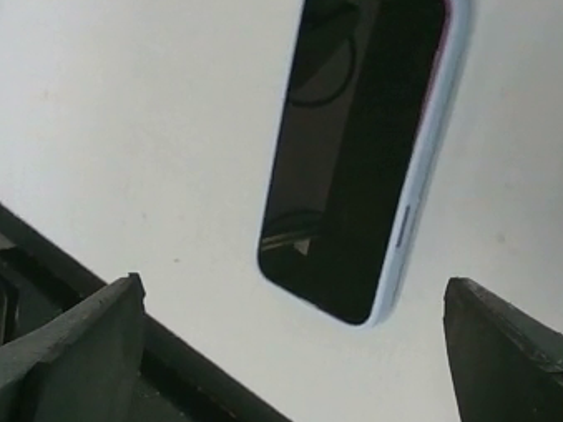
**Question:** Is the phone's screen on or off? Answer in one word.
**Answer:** Off

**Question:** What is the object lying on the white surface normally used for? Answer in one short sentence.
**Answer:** It is used for making calls, sending messages and running apps.

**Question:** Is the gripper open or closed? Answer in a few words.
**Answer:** The gripper is open.

**Question:** Which is farther away in this picture, point (77, 205) or the dark phone at (356, 137)?
**Answer:** Point (77, 205).

